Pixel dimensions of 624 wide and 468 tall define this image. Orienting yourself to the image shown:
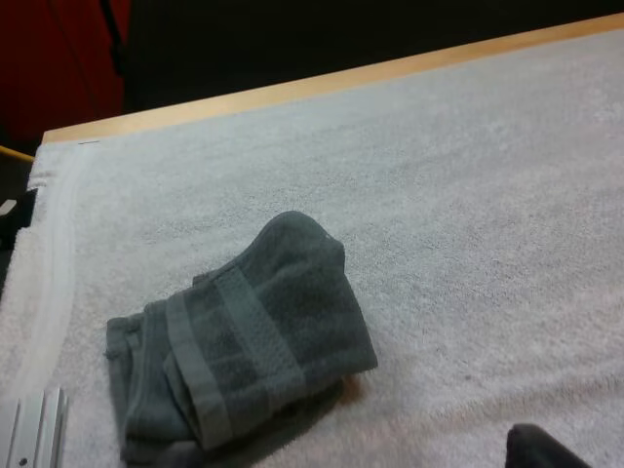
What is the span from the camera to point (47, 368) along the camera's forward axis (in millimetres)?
483

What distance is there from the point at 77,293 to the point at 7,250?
0.109 m

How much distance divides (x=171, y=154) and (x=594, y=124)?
0.466m

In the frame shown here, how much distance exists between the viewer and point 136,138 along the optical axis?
2.353 ft

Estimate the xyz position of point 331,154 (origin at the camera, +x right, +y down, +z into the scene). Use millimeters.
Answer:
(7, -98, 647)

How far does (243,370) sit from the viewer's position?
414 millimetres

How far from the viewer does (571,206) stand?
55.0 cm

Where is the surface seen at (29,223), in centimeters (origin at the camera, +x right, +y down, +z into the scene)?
(-30.6, -2.2, 62.1)

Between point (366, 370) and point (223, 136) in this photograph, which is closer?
point (366, 370)

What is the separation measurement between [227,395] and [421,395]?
138 mm

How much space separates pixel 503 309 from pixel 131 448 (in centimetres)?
29.5

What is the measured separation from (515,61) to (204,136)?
394mm

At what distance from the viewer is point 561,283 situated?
1.599ft

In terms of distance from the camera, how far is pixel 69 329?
51.3cm

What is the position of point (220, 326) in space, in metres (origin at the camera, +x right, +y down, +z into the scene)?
(-0.079, 0.061, 0.448)

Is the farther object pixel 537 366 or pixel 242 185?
pixel 242 185

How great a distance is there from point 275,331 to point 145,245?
0.689 feet

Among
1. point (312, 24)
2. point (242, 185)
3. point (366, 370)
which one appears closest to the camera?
point (366, 370)

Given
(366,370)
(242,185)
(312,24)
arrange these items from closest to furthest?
1. (366,370)
2. (242,185)
3. (312,24)

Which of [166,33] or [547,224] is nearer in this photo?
[547,224]

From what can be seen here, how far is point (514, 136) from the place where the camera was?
635mm

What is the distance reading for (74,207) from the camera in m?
0.637

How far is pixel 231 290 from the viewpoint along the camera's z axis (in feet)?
1.566
